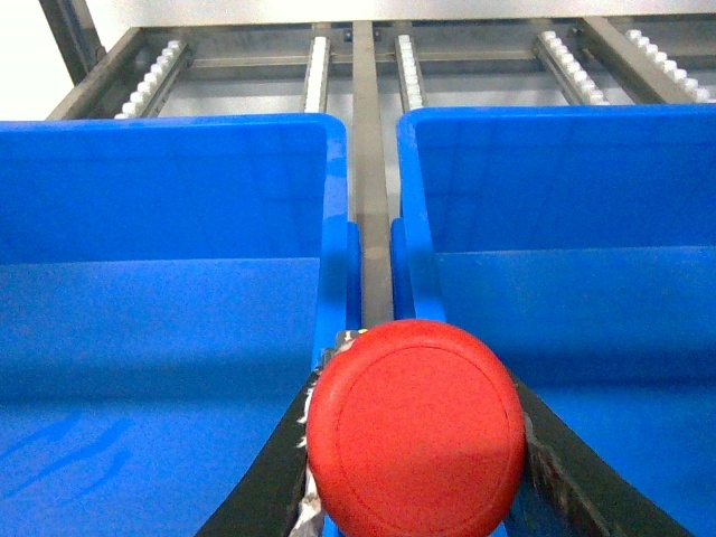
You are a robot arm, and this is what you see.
The camera sees the red button seen at (x=413, y=431) at a depth of 2.7 inches.
Looking through the camera, point (x=228, y=465) is about 13.4 inches away.
Point (x=637, y=339) has a depth from the camera of 16.1 inches.
Looking through the camera, point (x=524, y=93) is about 37.6 inches away.
As far as I can tell, point (x=204, y=238) is 17.4 inches from the camera.
Of point (x=201, y=75) and point (x=266, y=133), the one with the larger depth is point (x=201, y=75).
